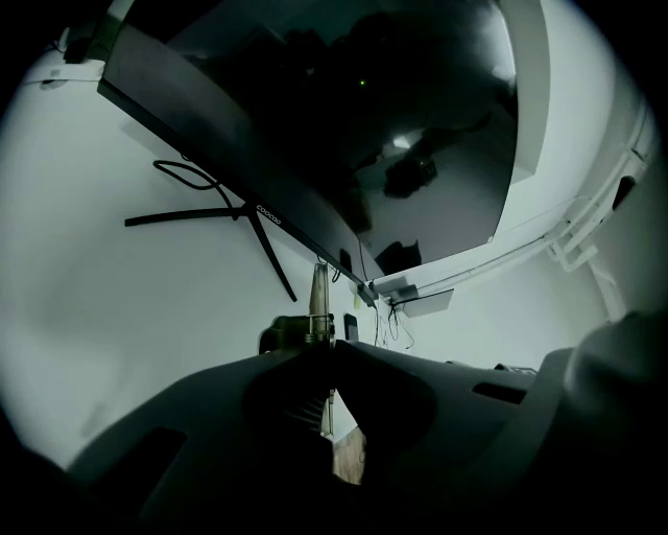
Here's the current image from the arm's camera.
Q1. Could you estimate how far the spot at pixel (217, 198) is from the camera?
A1. 0.245 m

Q2. What's the distance to the monitor @ (346, 135) from the camera position?
A2. 0.130 m

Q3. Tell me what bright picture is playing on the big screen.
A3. None; the screen is dark and only shows reflections.

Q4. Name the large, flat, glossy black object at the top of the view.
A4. A monitor or TV screen.

Q5. Find out if the spot at pixel (461, 310) is farther than 3 m from the camera
A5. nope

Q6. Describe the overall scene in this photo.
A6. A wide, dim fisheye view shows a large dark screen on a thin black splayed stand, set on a pale surface. Cables and a few small items lie near the screen's lower corner, and dark gripper parts fill the bottom of the view. White pipe-like fixtures run along the pale wall on the right.

Q7. Determine whether the spot at pixel (247, 324) is located at a distance greater than 0.1 m from the camera.
A7. yep

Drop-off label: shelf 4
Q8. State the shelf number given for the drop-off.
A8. Shelf 4.

